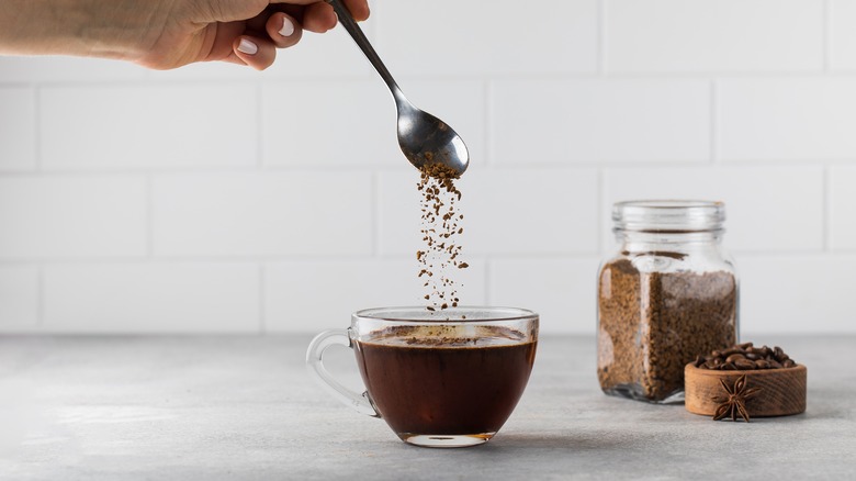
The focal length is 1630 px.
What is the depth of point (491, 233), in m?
1.27
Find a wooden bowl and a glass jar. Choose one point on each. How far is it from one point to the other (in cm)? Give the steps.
Wooden bowl: pixel (757, 405), depth ≈ 90.0 cm
Glass jar: pixel (663, 298), depth ≈ 93.3 cm
Offset in the image plane ≈ 7.5 cm
Depth offset = 93.3 − 90.0 = 3.3 cm
Distance = √(offset in the image plane² + depth offset²) = √(7.5² + 3.3²) = 8.2 cm
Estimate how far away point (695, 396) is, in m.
0.91
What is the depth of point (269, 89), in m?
1.27
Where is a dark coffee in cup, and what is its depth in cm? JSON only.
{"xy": [436, 370], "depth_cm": 80.5}
